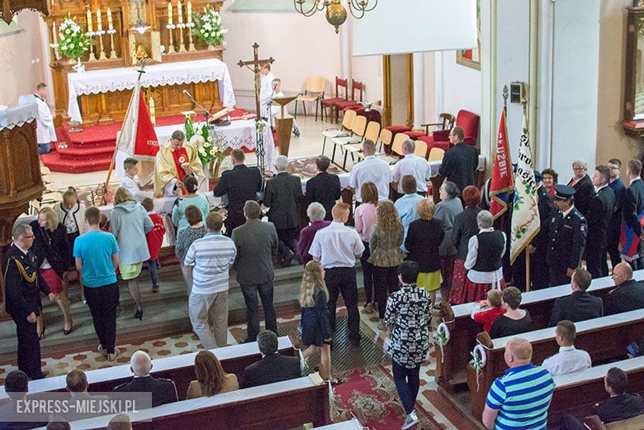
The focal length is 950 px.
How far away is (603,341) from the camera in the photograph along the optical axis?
7.53 meters

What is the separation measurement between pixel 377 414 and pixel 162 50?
11.4 meters

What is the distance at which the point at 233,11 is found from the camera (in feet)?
63.6

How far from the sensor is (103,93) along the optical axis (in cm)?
1669

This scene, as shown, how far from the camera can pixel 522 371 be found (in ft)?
19.5

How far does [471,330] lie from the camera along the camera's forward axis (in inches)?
314

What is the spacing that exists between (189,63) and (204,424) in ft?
39.7

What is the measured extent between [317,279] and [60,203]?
3137 mm

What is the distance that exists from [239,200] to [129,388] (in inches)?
153

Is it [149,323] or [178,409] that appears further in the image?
[149,323]

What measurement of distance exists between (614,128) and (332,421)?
6947 millimetres

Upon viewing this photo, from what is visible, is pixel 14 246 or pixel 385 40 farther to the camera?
pixel 14 246

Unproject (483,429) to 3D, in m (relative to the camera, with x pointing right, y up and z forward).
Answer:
(1.26, -1.67, 7.38)

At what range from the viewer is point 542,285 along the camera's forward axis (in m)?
9.62

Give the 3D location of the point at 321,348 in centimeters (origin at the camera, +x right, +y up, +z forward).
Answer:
(0, -114, 809)

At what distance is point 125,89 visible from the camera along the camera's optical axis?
16.9 metres

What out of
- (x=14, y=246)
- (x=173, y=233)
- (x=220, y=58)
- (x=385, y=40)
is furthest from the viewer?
(x=220, y=58)

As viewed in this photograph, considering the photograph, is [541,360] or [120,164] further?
[120,164]

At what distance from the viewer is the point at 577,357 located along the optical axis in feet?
21.7

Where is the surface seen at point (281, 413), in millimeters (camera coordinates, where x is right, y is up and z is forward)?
(-284, -1374, 6578)

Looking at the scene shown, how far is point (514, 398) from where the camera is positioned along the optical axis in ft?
19.5

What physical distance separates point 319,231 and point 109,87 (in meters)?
9.21

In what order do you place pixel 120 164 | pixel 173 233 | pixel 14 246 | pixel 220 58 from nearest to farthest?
pixel 14 246, pixel 173 233, pixel 120 164, pixel 220 58
